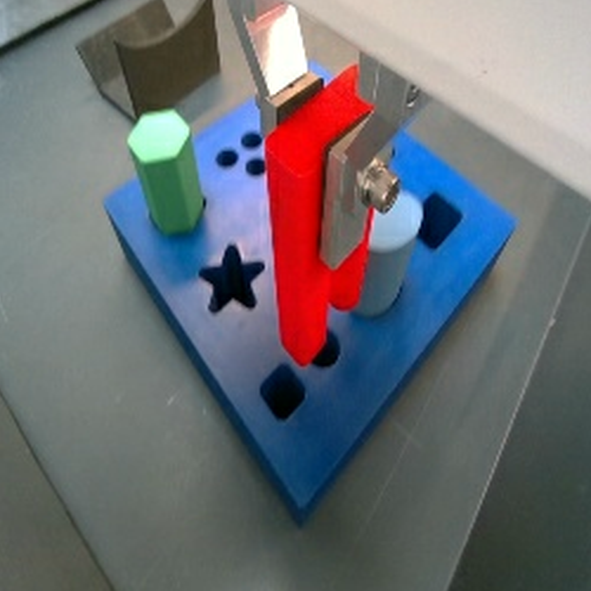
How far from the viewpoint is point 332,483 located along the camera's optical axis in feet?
0.745

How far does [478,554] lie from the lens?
21.8 centimetres

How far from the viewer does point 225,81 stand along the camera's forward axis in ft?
1.458

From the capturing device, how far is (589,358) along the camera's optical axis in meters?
0.239

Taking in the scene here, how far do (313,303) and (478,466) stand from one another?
0.168 meters

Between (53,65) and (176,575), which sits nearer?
(176,575)

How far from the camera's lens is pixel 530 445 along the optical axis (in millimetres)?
236

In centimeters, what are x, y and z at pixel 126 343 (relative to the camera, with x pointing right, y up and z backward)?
(-13.3, -2.9, -28.8)

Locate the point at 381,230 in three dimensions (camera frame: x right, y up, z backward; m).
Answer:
(0.048, 0.027, -0.209)

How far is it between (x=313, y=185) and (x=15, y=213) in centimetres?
35.3

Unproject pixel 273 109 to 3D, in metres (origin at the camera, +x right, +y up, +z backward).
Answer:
(-0.008, 0.048, -0.128)

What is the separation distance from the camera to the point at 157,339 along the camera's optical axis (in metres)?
0.290

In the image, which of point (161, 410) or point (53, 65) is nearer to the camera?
point (161, 410)

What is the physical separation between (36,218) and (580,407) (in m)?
0.445

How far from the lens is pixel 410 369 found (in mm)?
236

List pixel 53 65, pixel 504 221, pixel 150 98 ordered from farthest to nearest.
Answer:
1. pixel 53 65
2. pixel 150 98
3. pixel 504 221

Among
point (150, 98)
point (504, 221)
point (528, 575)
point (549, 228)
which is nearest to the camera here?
point (528, 575)

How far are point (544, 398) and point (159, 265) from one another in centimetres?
27.5

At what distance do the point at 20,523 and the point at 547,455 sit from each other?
310mm

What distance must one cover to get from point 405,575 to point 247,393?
0.416 ft

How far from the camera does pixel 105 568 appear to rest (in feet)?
0.728

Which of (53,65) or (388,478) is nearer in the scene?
(388,478)

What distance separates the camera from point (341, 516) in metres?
0.237
